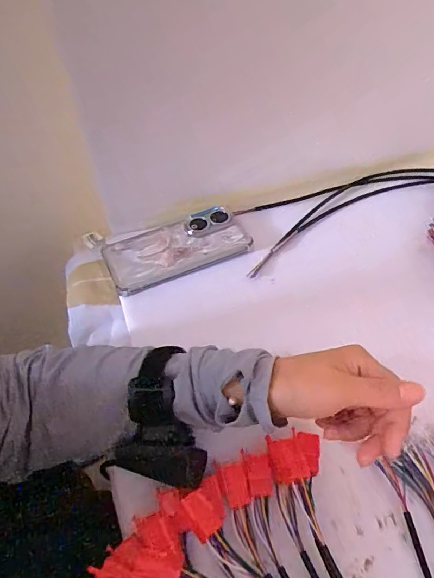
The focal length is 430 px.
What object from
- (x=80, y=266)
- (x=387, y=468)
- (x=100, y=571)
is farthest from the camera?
(x=80, y=266)

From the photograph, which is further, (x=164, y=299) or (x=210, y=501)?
(x=164, y=299)

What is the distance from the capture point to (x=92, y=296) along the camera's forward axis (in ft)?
1.553

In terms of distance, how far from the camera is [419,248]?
0.500 metres

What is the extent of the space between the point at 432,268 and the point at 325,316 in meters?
0.142

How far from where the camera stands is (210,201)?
0.543 meters

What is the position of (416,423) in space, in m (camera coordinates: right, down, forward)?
(0.176, 0.118, 0.380)

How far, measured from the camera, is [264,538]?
1.056ft

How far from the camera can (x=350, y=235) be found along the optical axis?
1.696ft

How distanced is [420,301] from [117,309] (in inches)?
12.72

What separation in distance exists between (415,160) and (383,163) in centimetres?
5.4

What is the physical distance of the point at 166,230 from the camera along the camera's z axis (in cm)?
51.0

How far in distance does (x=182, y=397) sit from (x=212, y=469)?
8.0 cm

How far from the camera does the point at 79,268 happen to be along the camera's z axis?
1.635ft

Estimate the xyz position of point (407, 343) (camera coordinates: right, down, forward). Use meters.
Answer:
(0.191, 0.055, 0.434)

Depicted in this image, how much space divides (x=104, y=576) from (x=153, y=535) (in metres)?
0.040

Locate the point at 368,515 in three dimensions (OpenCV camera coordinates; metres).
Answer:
(0.119, 0.178, 0.340)

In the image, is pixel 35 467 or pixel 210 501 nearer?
pixel 210 501

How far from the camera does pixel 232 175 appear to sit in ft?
1.705

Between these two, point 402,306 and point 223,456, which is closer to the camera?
point 223,456

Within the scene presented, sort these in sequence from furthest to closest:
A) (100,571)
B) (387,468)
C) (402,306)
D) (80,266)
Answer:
1. (80,266)
2. (402,306)
3. (387,468)
4. (100,571)

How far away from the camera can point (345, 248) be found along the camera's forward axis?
50.4cm

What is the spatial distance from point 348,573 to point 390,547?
0.039 m
